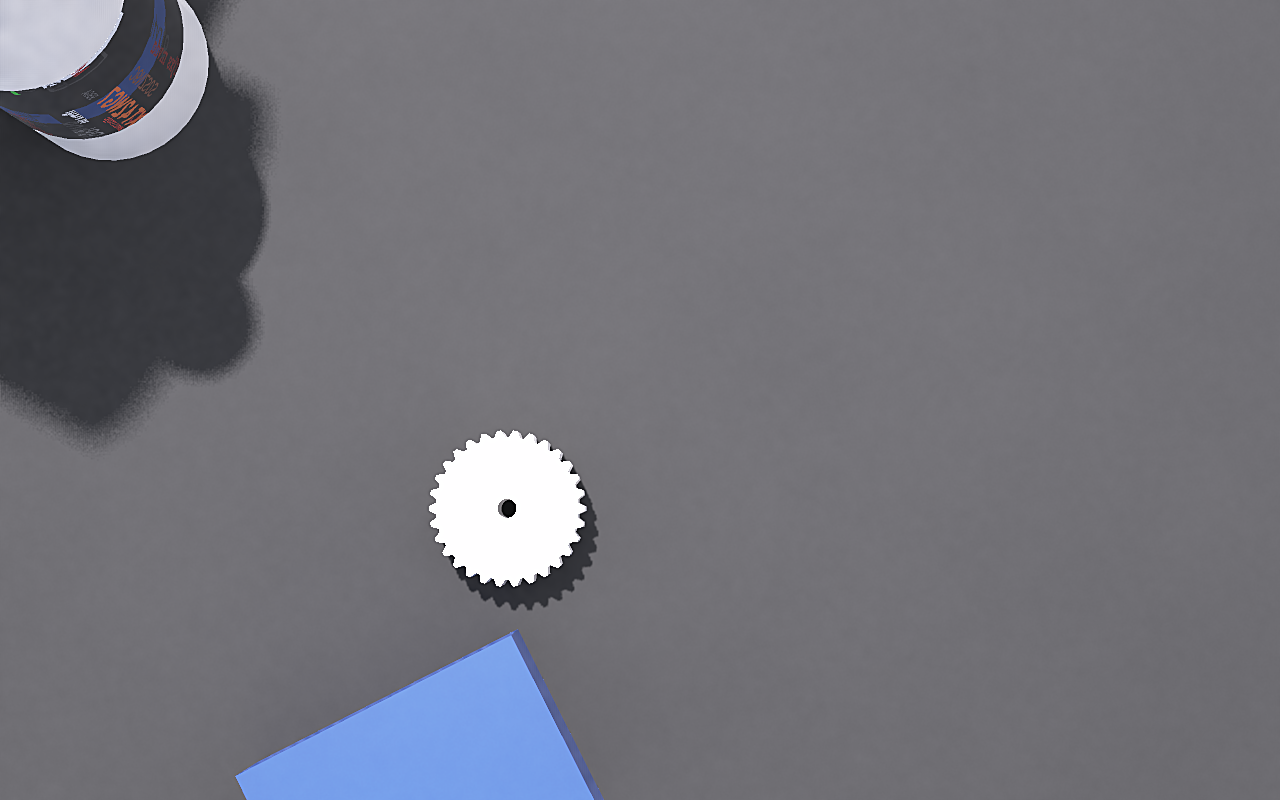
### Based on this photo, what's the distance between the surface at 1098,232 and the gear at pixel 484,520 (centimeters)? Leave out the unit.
20.7

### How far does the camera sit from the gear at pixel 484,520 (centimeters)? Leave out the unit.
68.9

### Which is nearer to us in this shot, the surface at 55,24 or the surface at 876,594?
surface at 55,24

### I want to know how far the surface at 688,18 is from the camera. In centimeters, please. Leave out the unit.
71.7

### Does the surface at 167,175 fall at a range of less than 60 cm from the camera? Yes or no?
no

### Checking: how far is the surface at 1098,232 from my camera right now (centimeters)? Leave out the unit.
71.4

